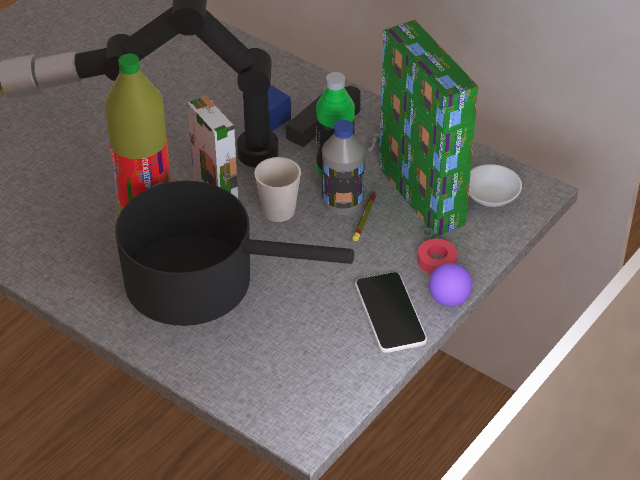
(1) Work out how far the bottle at (343, 170) is from the camera's viewpoint.
A: 2.35 m B: 4.81 m
Solution: A
(2) is point (497, 93) behind the phone at (390, 312) depth-wise
A: Yes B: No
Solution: A
(3) Say the depth of the cup at (278, 187).
A: 2.34 m B: 5.23 m C: 7.82 m D: 3.50 m
Solution: A
(4) For this image, determine the depth of point (447, 290).
A: 2.23 m B: 1.25 m
Solution: A
(5) Verify: point (336, 298) has smaller depth from the camera than point (552, 91).
A: No B: Yes
Solution: B
